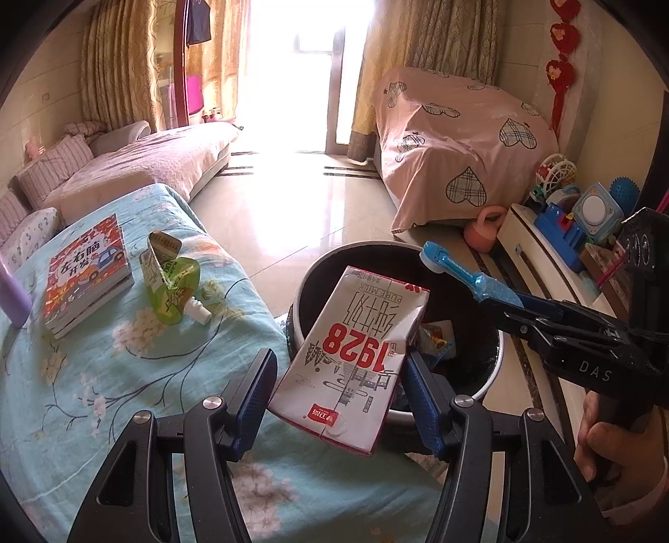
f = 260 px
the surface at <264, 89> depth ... 2.30 m
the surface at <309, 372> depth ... 0.10 m
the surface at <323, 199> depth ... 1.38 m
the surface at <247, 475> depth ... 0.14 m
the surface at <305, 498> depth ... 0.13 m
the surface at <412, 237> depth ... 1.18 m
